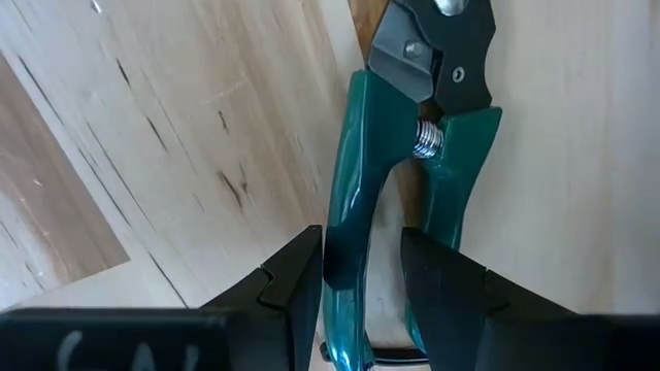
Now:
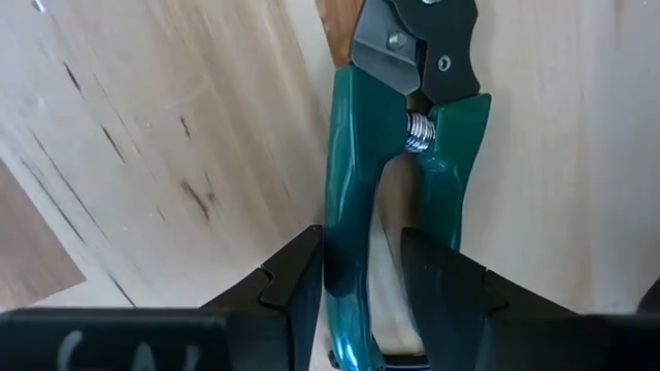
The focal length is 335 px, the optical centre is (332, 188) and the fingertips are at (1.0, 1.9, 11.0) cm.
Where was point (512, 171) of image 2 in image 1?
[526, 173]
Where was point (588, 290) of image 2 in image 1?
[607, 290]
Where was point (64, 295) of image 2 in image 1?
[110, 273]
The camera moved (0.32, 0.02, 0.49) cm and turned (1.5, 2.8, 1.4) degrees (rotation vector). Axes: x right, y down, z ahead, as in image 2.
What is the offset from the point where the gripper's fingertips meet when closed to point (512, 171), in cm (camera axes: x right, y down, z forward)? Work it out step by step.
Match in image 1: (526, 173)
Lens distortion: small
Without the rotation = (526, 173) rotated by (-1.5, -2.8, -1.4) degrees = (504, 178)
Disparity in x = 504 - 512 = -8 px, too small to triangulate
Depth by eye: about 12.6 cm
Right of the camera = (x - centre x) * depth / focal length = (512 - 332) * 12.6 / 335 = 6.8 cm
Down from the camera = (y - centre y) * depth / focal length = (171 - 188) * 12.6 / 335 = -0.6 cm
From the fingertips = (right, down, depth) - fingertips = (6.8, -0.6, 12.6) - (1.0, 1.9, 11.0) = (5.8, -2.5, 1.6) cm
Would the fingertips close on that exact spot? no
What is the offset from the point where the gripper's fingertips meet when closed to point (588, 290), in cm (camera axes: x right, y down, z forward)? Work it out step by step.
Match in image 1: (607, 290)
Lens distortion: small
Without the rotation = (607, 290) rotated by (-1.5, -2.8, -1.4) degrees = (585, 289)
Disparity in x = 585 - 588 = -3 px, too small to triangulate
Depth by eye: about 15.6 cm
Right of the camera: about 12.1 cm
Down from the camera: about 4.8 cm
From the fingertips = (right, down, depth) - fingertips = (12.1, 4.8, 15.6) - (1.0, 1.9, 11.0) = (11.1, 2.9, 4.6) cm
Would the fingertips close on that exact spot? no
